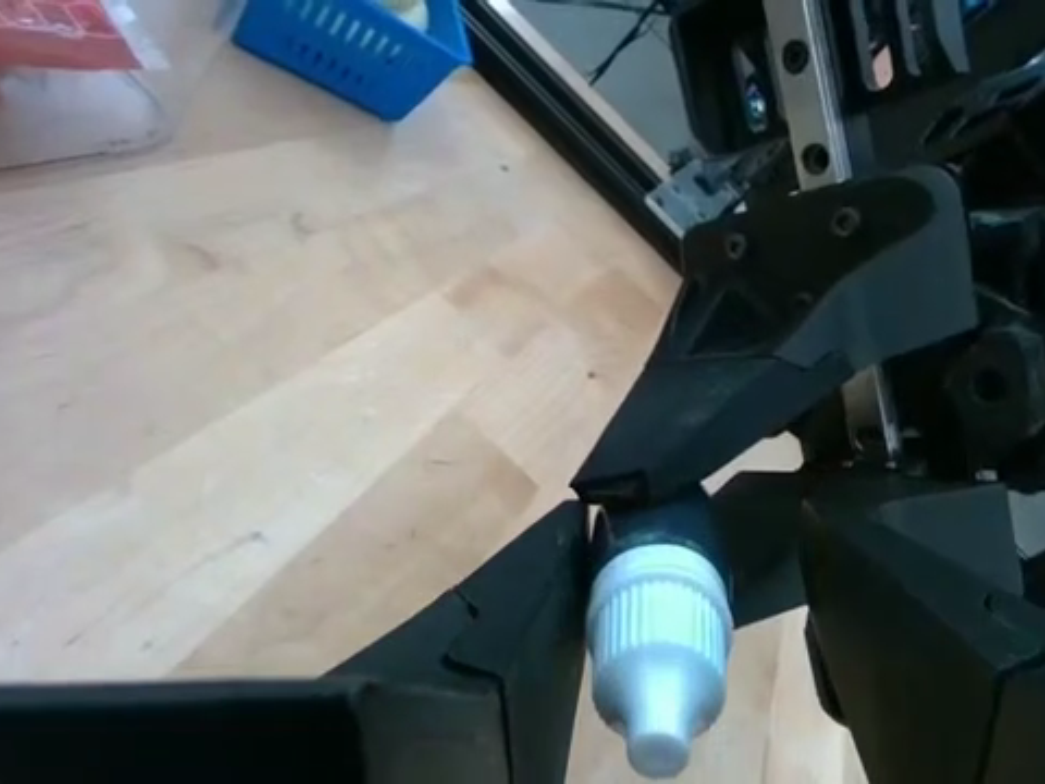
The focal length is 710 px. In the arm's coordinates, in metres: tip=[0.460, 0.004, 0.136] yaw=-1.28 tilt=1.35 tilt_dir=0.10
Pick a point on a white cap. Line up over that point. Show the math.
White cap: pixel (658, 599)
Going straight down, the gripper lands: below the image
Error right in the image ~ -0.013 m
Error up in the image ~ -0.024 m, after correcting for the viewing angle (in raw pixels, the point is above the landing spot)
Image right, in the arm's axes = (cos(yaw), sin(yaw)) = (cos(-1.28), sin(-1.28)) = (0.287, -0.958)
Image up, in the arm's axes = (-sin(yaw), cos(yaw)) = (0.958, 0.287)
Move = error right * image right + error up * image up = -0.013 * (0.287, -0.958) + (-0.024) * (0.958, 0.287) = (-0.027, 0.006) m
Goal = tip + move = (0.460, 0.004) + (-0.027, 0.006) = (0.433, 0.010) m
Length of the move = sqrt((-0.027)**2 + 0.006**2) = 0.028 m
Already lined up (within 0.02 m)? 0.028 >= 0.02, so no
